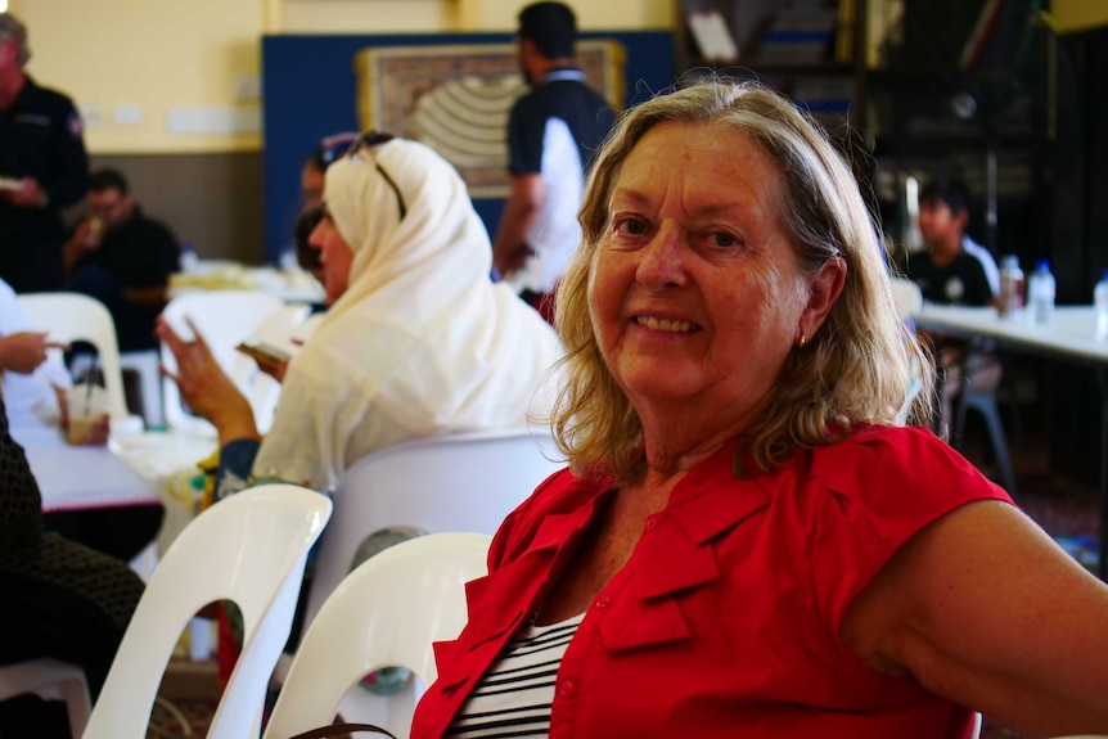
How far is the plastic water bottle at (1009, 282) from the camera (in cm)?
508.6
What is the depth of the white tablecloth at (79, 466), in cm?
266.6
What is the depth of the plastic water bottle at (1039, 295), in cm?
491.0
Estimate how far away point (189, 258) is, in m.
6.992
